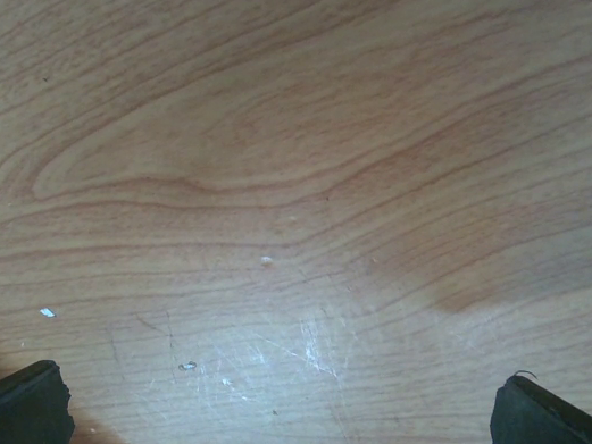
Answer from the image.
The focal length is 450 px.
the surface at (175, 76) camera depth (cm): 10.8
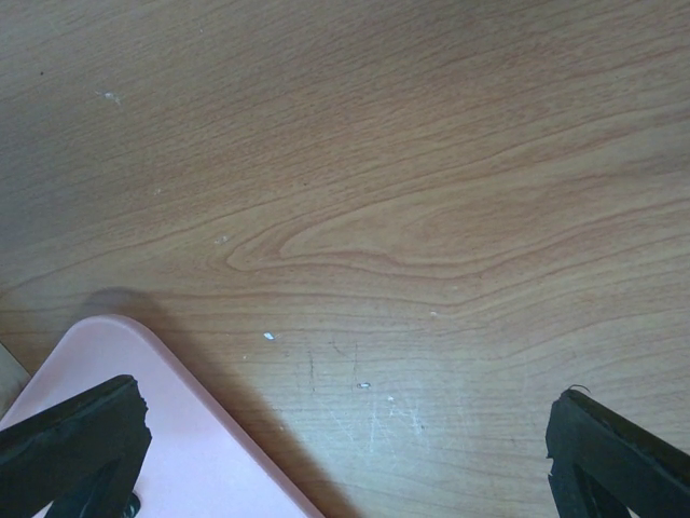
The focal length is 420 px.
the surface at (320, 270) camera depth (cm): 17.8
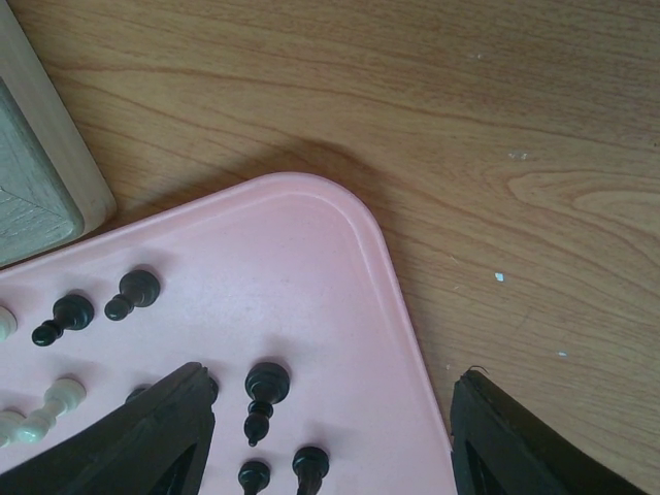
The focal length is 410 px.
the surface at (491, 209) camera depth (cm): 15.3
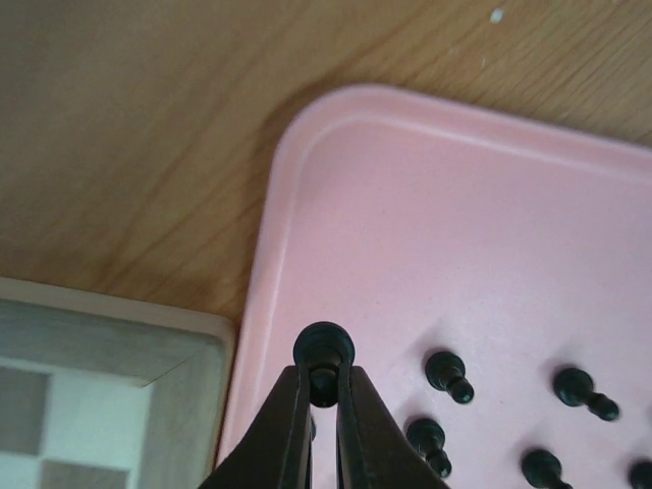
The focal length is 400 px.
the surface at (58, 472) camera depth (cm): 13.7
